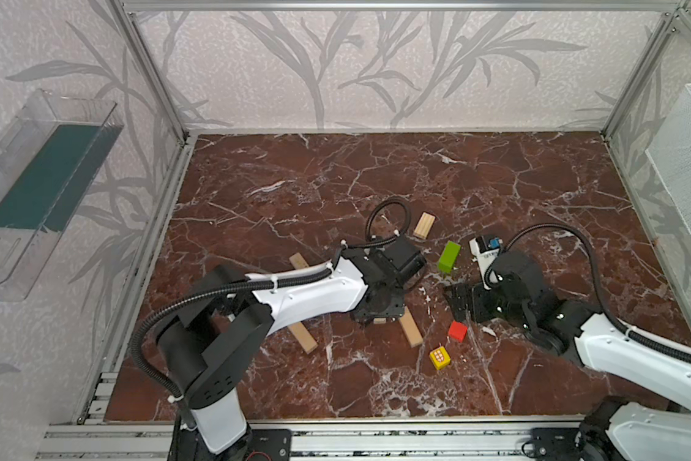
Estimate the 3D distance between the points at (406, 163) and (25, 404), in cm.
88.6
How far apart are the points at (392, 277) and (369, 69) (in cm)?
60.8
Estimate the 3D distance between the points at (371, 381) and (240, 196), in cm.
53.7
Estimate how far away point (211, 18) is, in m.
1.017
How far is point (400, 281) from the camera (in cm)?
72.4
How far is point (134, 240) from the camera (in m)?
1.059
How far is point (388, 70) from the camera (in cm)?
113.6
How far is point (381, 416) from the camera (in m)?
0.797
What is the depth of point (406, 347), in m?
0.874
